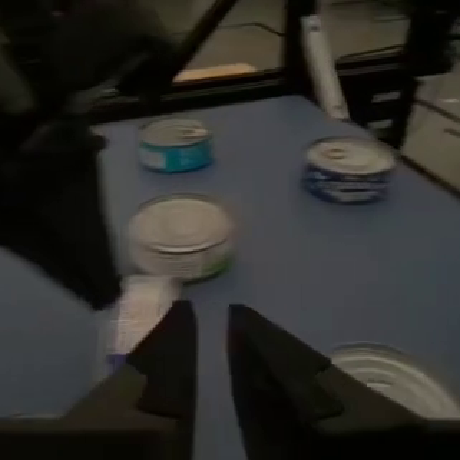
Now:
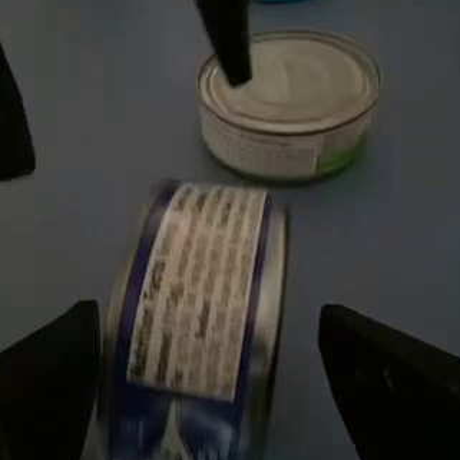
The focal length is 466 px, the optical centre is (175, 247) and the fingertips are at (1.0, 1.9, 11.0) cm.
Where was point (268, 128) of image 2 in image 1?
[170, 250]
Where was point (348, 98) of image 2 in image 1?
[216, 231]
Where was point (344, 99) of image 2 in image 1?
[213, 232]
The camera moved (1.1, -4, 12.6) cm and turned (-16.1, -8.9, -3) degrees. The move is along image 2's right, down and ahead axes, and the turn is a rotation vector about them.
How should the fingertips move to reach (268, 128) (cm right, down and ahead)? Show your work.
Match in image 1: (170, 250)
Lens distortion: small
Corrected for the turn = (170, 250) rotated by (16.1, 8.9, 3) degrees = (248, 117)
Disparity in x = 248 - 268 = -20 px
Pixels from centre = 248 - 175 = 73 px
Depth = (focal length · move right - pixels from centre · move ahead) / disparity = (466 · 1.1 - 73 · 12.6) / (-20) = (512.6 - 919.8) / (-20) = -407.2 / (-20) = 20.4 cm
Right of the camera = (x - centre x) · depth / focal length = (268 - 175) · 20.4 / 466 = 4.1 cm
Down from the camera = (y - centre y) · depth / focal length = (128 - 247) · 20.4 / 466 = -5.2 cm
Offset = (right, down, depth) - fingertips = (4.1, -5.2, 20.4) - (1.0, 1.9, 11.0) = (3.1, -7.1, 9.4) cm
Between the fingers? no
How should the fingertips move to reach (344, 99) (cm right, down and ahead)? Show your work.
Match in image 1: (213, 232)
Lens distortion: small
Corrected for the turn = (213, 232) rotated by (16.1, 8.9, 3) degrees = (296, 98)
Disparity in x = 296 - 344 = -48 px
Pixels from centre = 296 - 175 = 121 px
Depth = (focal length · move right - pixels from centre · move ahead) / disparity = (466 · 1.1 - 121 · 12.6) / (-48) = (512.6 - 1524.6) / (-48) = -1012 / (-48) = 21.1 cm
Right of the camera = (x - centre x) · depth / focal length = (344 - 175) · 21.1 / 466 = 7.7 cm
Down from the camera = (y - centre y) · depth / focal length = (99 - 247) · 21.1 / 466 = -6.7 cm
Offset = (right, down, depth) - fingertips = (7.7, -6.7, 21.1) - (1.0, 1.9, 11.0) = (6.7, -8.6, 10.1) cm
Between the fingers? no
